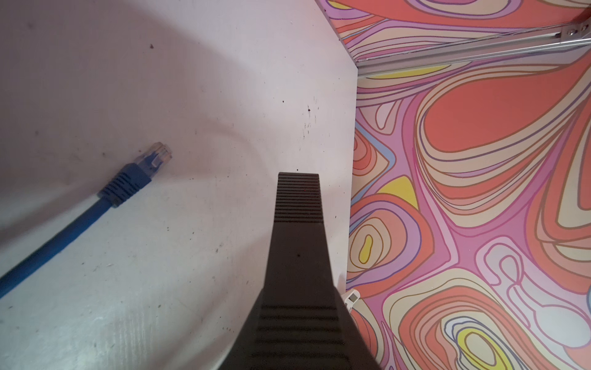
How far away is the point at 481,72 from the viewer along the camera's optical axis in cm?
50.4

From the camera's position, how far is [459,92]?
0.526 meters

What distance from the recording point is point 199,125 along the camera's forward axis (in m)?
0.163

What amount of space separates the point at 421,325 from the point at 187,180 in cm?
75.1

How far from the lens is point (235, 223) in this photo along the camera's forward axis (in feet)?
0.673

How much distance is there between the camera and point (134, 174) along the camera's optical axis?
0.384 ft

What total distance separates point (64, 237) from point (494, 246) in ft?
2.424

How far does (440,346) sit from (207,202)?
2.515ft

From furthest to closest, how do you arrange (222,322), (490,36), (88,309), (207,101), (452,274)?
(452,274) > (490,36) > (222,322) > (207,101) > (88,309)

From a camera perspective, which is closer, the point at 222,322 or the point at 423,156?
the point at 222,322

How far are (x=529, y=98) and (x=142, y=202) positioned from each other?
2.404 feet

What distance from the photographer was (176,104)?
0.146 metres

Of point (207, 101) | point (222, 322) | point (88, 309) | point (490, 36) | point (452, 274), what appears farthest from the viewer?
point (452, 274)

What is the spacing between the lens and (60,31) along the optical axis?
96 mm

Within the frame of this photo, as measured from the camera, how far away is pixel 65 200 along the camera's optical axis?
0.102 metres

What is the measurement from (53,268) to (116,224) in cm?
2.9

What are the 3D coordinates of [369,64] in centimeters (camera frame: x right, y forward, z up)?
(20.8, 60.2, 31.9)

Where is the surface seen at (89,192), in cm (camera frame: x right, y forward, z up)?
(-11.0, 10.9, -0.5)

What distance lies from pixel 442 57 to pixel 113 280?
2.349 ft

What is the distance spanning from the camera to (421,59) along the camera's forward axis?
0.547 metres

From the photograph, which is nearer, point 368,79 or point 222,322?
point 222,322

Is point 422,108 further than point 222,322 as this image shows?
Yes

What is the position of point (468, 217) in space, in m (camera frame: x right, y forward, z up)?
(0.441, 0.534, -0.086)
